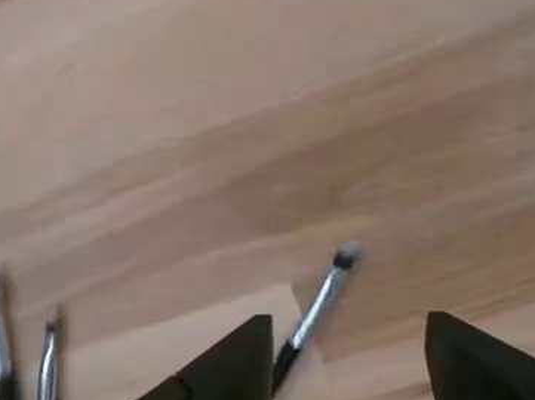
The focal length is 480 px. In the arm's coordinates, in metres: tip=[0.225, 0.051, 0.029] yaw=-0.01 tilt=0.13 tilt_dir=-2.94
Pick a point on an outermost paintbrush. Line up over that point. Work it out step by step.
Outermost paintbrush: at (313, 314)
Spot straight below the gripper: (364, 254)
Error right in the picture: about -0.015 m
Error up in the picture: about -0.021 m
Picture right, in the arm's axes = (cos(yaw), sin(yaw)) = (cos(-0.01), sin(-0.01)) = (1.000, -0.010)
Picture up, in the arm's axes = (-sin(yaw), cos(yaw)) = (0.010, 1.000)
Move = error right * picture right + error up * picture up = -0.015 * (1.000, -0.010) + (-0.021) * (0.010, 1.000) = (-0.015, -0.021) m
New position = tip + move = (0.225, 0.051) + (-0.015, -0.021) = (0.210, 0.030) m
Distance to move = sqrt((-0.015)^2 + (-0.021)^2) = 0.026 m
Lined up to begin with (within 0.02 m)? 0.026 >= 0.02, so no
